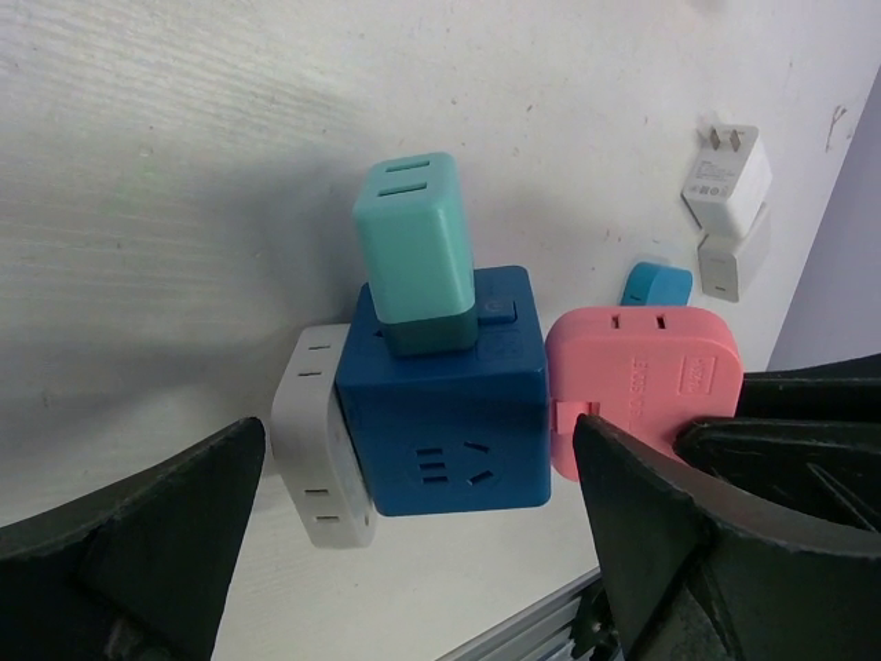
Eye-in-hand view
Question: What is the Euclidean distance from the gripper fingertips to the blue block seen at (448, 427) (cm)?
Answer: 0.9 cm

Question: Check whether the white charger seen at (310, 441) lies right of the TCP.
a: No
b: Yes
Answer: a

